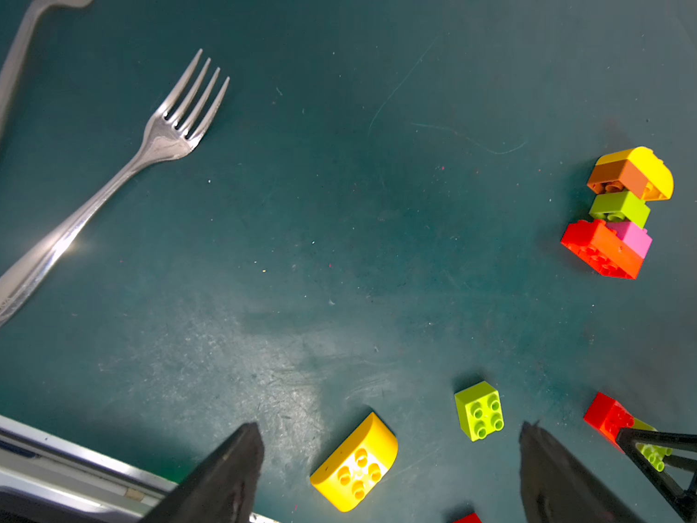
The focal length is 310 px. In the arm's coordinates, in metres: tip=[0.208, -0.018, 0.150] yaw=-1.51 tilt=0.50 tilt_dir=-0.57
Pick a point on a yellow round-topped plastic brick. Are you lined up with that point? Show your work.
Yellow round-topped plastic brick: pixel (359, 463)
Going straight down, the gripper lands at: (334, 329)
Gap right in the image ≈ 0.014 m
Gap up in the image ≈ -0.087 m
Image right, in the arm's axes = (cos(yaw), sin(yaw)) = (cos(-1.51), sin(-1.51)) = (0.061, -0.998)
Image up, in the arm's axes = (-sin(yaw), cos(yaw)) = (0.998, 0.061)
Move = gap right × image right + gap up × image up = 0.014 × (0.061, -0.998) + (-0.087) × (0.998, 0.061) = (-0.086, -0.019) m
New position = tip + move = (0.208, -0.018) + (-0.086, -0.019) = (0.122, -0.037) m
Length of the move = √((-0.086)² + (-0.019)²) = 0.088 m
Lined up (within 0.02 m)? 0.088 ≥ 0.02, so no
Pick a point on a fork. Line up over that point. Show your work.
Fork: pixel (171, 140)
Going straight down, the gripper lands at: (334, 329)
Gap right in the image ≈ -0.097 m
Gap up in the image ≈ 0.117 m
Image right, in the arm's axes = (cos(yaw), sin(yaw)) = (cos(-1.51), sin(-1.51)) = (0.061, -0.998)
Image up, in the arm's axes = (-sin(yaw), cos(yaw)) = (0.998, 0.061)
Move = gap right × image right + gap up × image up = -0.097 × (0.061, -0.998) + 0.117 × (0.998, 0.061) = (0.111, 0.104) m
New position = tip + move = (0.208, -0.018) + (0.111, 0.104) = (0.319, 0.086) m
Length of the move = √(0.111² + 0.104²) = 0.152 m
Already lined up (within 0.02 m)? 0.152 ≥ 0.02, so no
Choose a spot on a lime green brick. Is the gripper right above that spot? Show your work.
Lime green brick: pixel (479, 409)
Going straight down, the gripper lands at: (334, 329)
Gap right in the image ≈ 0.110 m
Gap up in the image ≈ -0.064 m
Image right, in the arm's axes = (cos(yaw), sin(yaw)) = (cos(-1.51), sin(-1.51)) = (0.061, -0.998)
Image up, in the arm's axes = (-sin(yaw), cos(yaw)) = (0.998, 0.061)
Move = gap right × image right + gap up × image up = 0.110 × (0.061, -0.998) + (-0.064) × (0.998, 0.061) = (-0.057, -0.114) m
New position = tip + move = (0.208, -0.018) + (-0.057, -0.114) = (0.151, -0.132) m
Length of the move = √((-0.057)² + (-0.114)²) = 0.127 m
Lined up (within 0.02 m)? 0.127 ≥ 0.02, so no
